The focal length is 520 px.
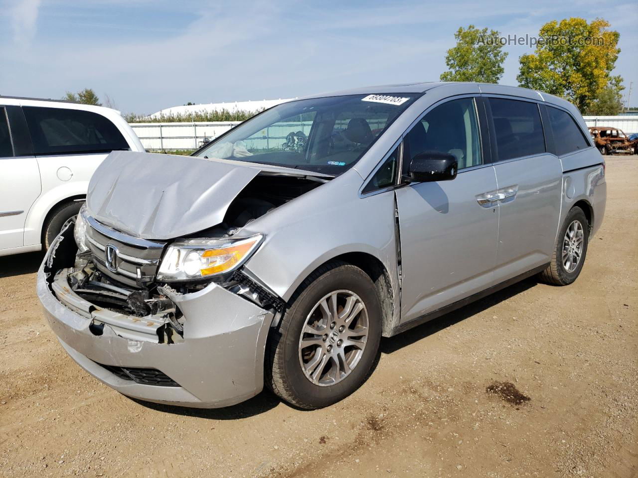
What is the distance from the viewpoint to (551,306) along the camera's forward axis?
15.0ft

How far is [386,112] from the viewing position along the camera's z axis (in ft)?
11.0

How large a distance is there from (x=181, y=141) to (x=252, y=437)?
27937 mm

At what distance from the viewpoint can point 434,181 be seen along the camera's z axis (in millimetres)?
3236

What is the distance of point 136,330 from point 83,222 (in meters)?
1.26

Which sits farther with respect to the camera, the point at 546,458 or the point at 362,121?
the point at 362,121

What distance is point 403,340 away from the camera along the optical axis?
385cm

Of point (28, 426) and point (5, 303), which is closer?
point (28, 426)

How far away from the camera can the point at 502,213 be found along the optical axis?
373 cm

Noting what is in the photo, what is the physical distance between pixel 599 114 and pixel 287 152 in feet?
210

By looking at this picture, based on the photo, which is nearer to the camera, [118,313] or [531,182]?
[118,313]

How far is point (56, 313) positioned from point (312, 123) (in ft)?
6.98

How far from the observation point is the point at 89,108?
6008 mm

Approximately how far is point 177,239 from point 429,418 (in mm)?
1653

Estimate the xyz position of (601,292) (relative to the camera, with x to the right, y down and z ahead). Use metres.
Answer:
(2.71, 0.51, 4.97)

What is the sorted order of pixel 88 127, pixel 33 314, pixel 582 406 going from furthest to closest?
1. pixel 88 127
2. pixel 33 314
3. pixel 582 406

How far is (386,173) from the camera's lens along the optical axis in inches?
121

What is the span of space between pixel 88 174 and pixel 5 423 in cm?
340

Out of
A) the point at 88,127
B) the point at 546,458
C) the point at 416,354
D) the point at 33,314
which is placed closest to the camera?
the point at 546,458

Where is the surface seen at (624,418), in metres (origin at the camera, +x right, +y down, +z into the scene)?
(1.66, 0.98, 2.83)

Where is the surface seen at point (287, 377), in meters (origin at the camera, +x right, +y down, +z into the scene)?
(-0.16, 0.70, 2.61)

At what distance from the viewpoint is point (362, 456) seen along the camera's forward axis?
2.51 metres

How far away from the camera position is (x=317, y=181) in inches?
114
